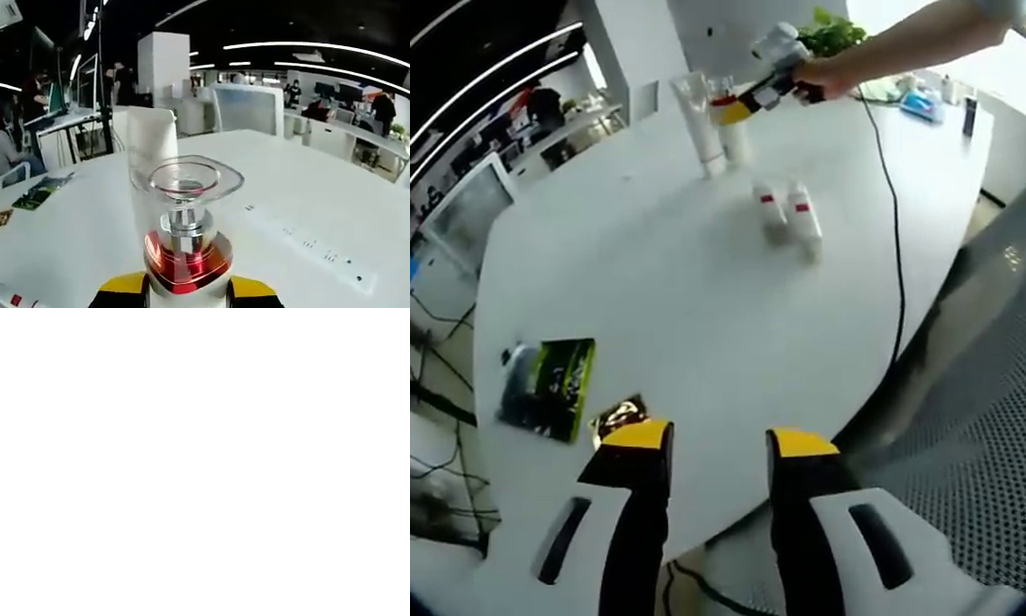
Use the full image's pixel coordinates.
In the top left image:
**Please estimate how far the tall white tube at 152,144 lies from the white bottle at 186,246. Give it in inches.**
2.1

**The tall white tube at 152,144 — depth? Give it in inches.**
3.9

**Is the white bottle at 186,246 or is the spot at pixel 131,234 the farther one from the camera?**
spot at pixel 131,234

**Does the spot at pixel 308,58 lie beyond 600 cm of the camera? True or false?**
False.

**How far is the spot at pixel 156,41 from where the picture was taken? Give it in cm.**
402.8

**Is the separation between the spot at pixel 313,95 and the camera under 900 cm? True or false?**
True.

